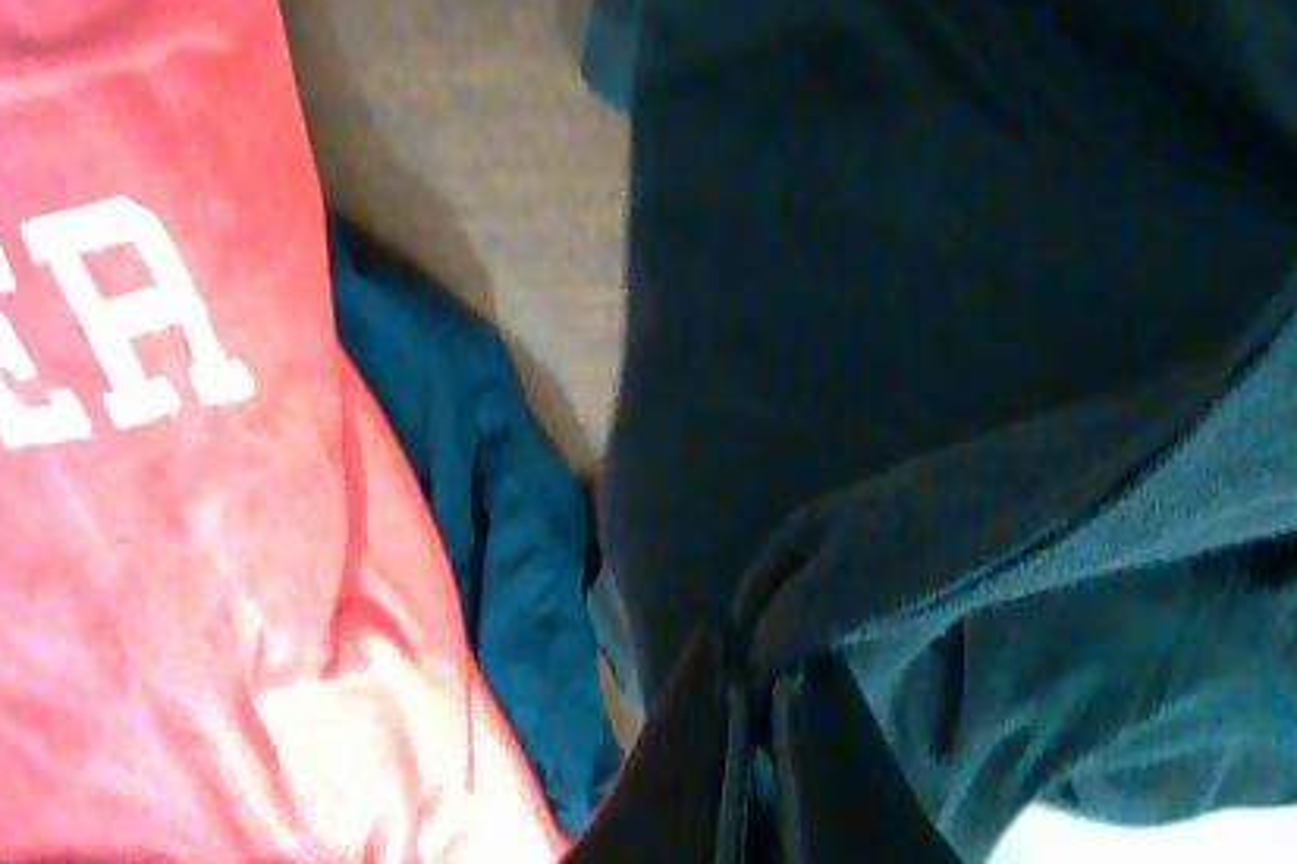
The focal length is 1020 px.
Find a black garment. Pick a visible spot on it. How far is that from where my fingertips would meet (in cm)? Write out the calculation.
Where the fingertips would meet: at (762, 668), depth ≈ 9.5 cm
Black garment: at (431, 356), depth ≈ 25.3 cm
Forward = object depth - fingertip depth = 25.3 - 9.5 = 15.8 cm
Right of the fingertips ≈ -8.4 cm
Down from the fingertips ≈ -2.1 cm
Total distance = sqrt(forward^2 + right^2 + down^2) = sqrt(15.8^2 + (-8.4)^2 + (-2.1)^2) = 18.0 cm
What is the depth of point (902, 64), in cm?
23.7
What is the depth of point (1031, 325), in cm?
23.5
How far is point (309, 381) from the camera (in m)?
0.243
